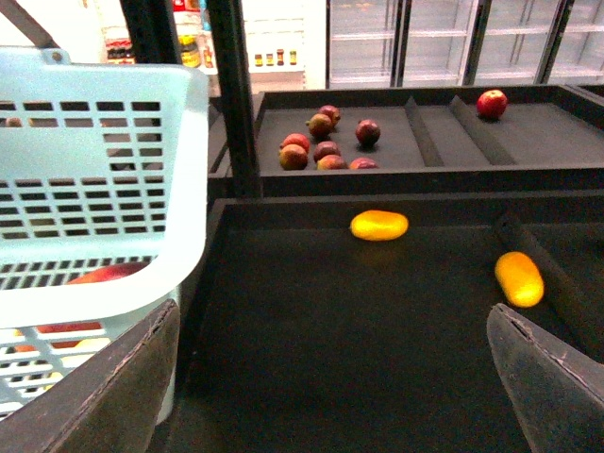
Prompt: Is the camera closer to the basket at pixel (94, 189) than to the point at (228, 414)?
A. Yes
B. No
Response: A. Yes

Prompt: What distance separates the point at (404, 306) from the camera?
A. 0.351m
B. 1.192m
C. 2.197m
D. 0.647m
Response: D. 0.647m

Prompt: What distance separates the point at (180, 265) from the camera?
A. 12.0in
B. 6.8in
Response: B. 6.8in

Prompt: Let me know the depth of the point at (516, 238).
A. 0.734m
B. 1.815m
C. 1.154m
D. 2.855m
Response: A. 0.734m

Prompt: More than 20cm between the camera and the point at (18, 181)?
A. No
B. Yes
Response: B. Yes

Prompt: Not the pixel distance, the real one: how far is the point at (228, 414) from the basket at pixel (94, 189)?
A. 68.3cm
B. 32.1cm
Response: B. 32.1cm

